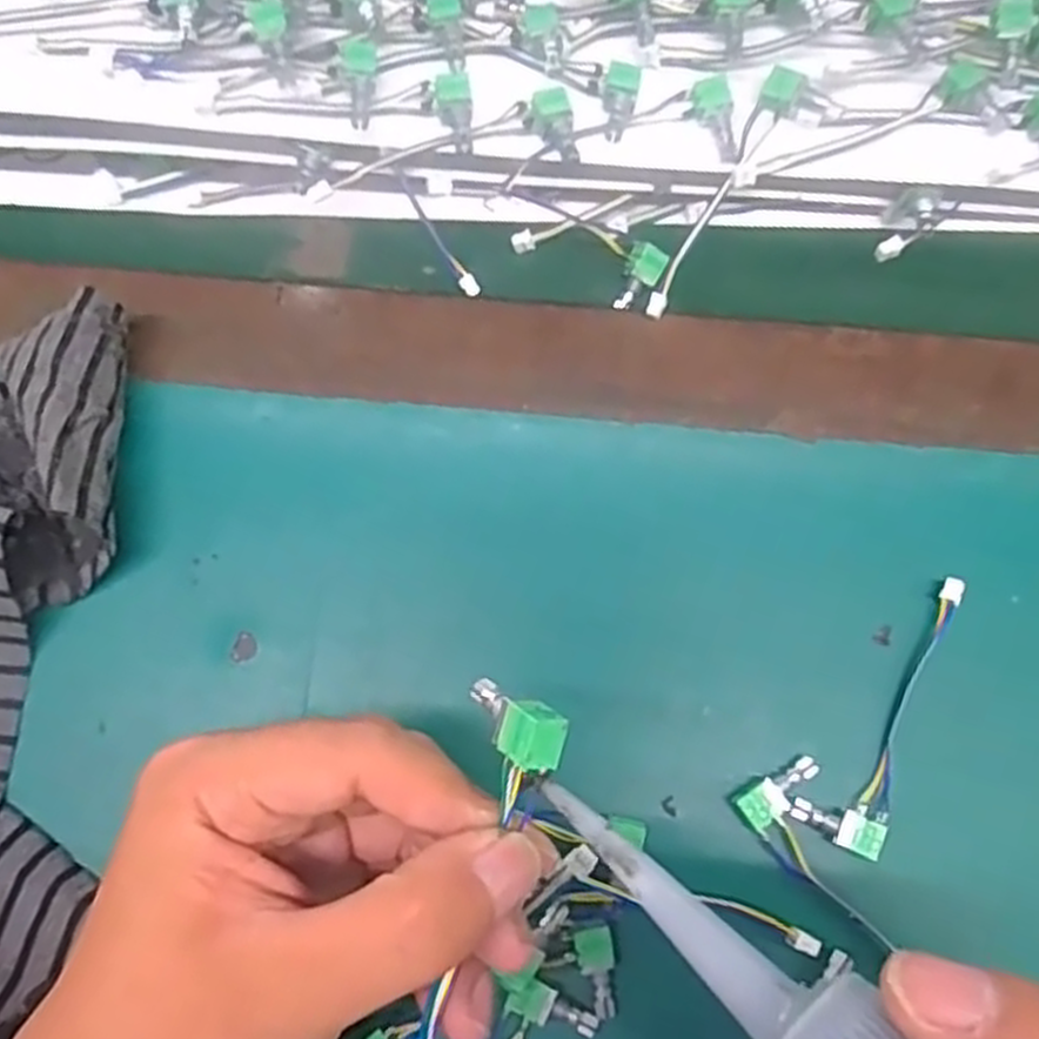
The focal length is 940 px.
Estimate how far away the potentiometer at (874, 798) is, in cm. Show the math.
Edge pixels: (949, 577), (856, 856)
Real span: about 9.5 cm
Apparent span = sqrt((949 - 856)^2 + (856 - 577)^2) = 294 px
Distance = focal length * real span / apparent span = 940 * 9.5 / 294 = 30.4 cm
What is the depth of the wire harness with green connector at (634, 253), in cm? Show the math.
Edge pixels: (507, 196), (671, 264)
Real span: about 6.8 cm
Apparent span = sqrt((671 - 507)^2 + (264 - 196)^2) = 178 px
Distance = focal length * real span / apparent span = 940 * 6.8 / 178 = 35.9 cm
